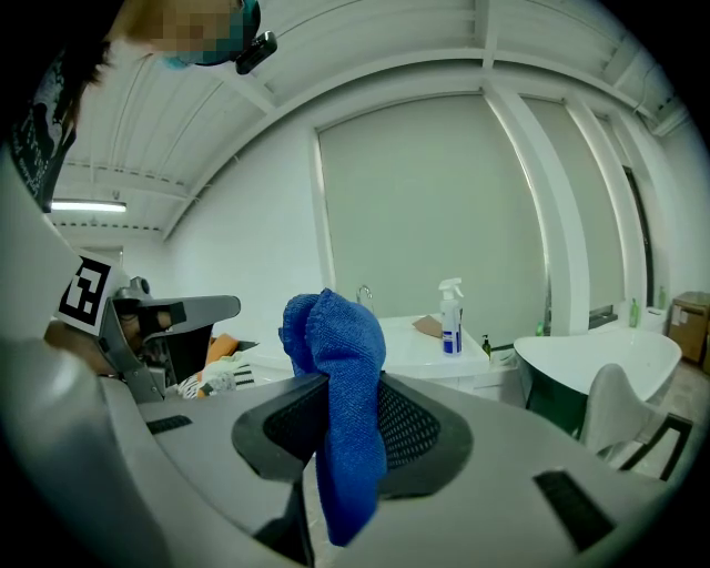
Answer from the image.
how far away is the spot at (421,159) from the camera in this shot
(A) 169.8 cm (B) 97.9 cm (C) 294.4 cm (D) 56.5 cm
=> B
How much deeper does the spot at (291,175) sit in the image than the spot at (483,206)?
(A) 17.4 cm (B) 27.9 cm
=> B
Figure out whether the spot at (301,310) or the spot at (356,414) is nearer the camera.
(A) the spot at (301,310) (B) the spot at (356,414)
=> B
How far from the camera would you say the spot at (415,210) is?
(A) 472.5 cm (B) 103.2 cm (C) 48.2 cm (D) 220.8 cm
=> B
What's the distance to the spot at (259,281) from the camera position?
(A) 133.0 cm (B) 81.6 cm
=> A
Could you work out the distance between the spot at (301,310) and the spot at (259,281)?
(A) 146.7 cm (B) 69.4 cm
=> A
